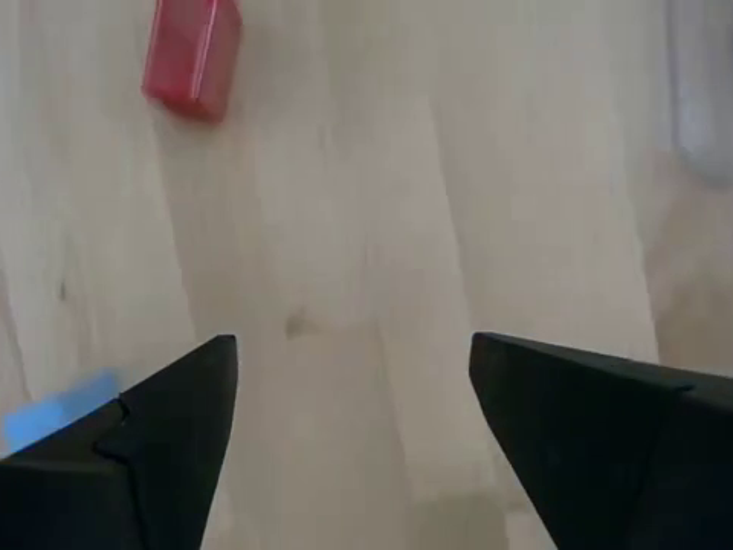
Question: Going straight to the blue block at (58,413) from the red block at (191,54), does the wrist move toward the image's left or right side?
Answer: Left

Question: If this photo is mirrored horizontally, which side of the blue block at (58,413) will the red block at (191,54) be on, left or right?
Answer: Left

